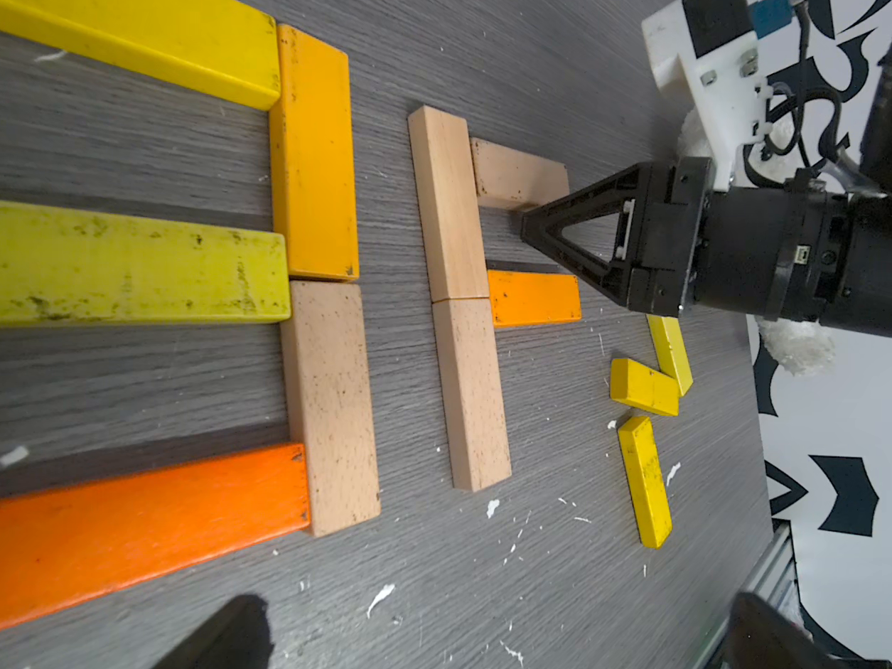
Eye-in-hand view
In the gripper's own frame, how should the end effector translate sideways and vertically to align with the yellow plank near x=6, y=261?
12.3 cm left / 5.3 cm up

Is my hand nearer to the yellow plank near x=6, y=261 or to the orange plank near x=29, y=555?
the orange plank

